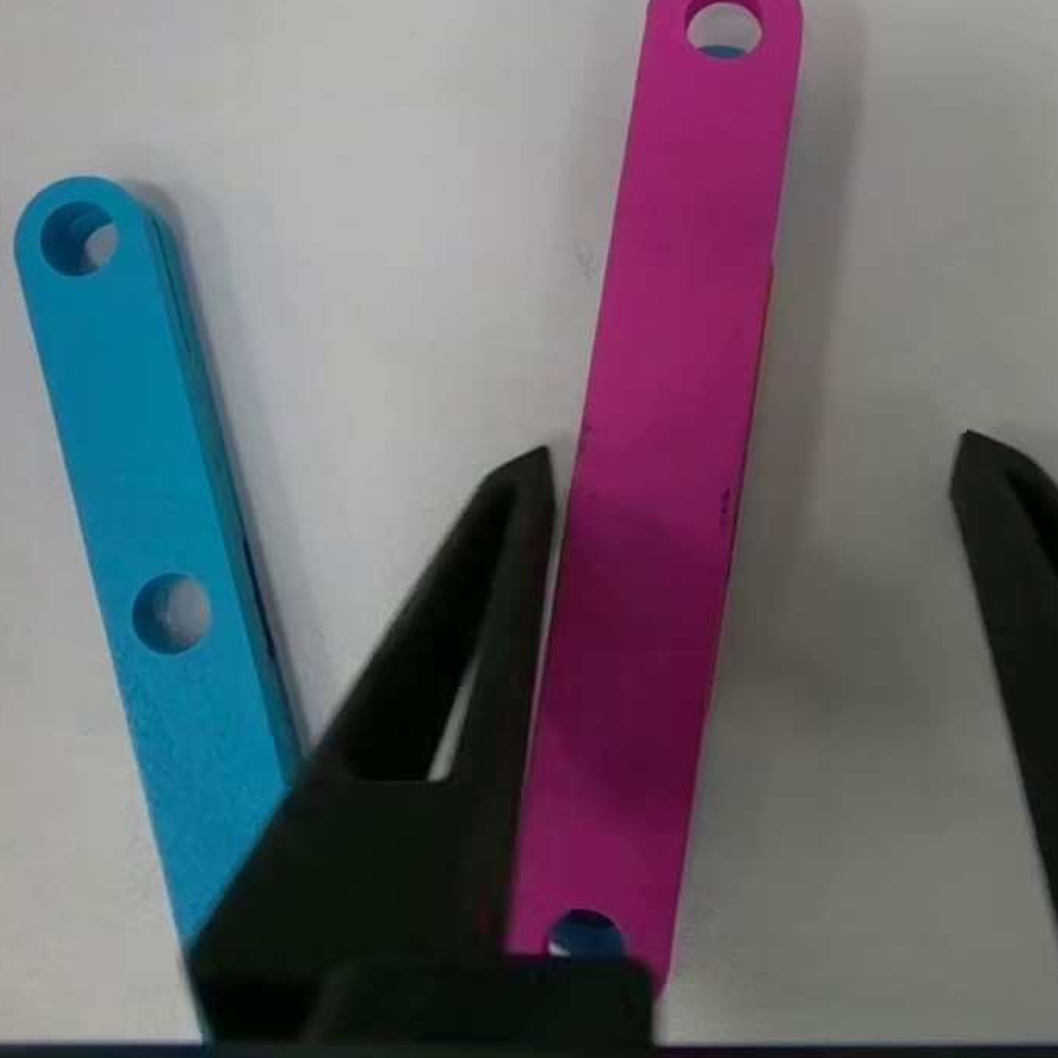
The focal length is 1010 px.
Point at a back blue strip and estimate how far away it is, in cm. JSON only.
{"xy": [143, 532], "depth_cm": 12.6}
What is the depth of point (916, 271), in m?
0.131
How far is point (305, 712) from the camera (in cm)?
13.1
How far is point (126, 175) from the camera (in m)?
0.139
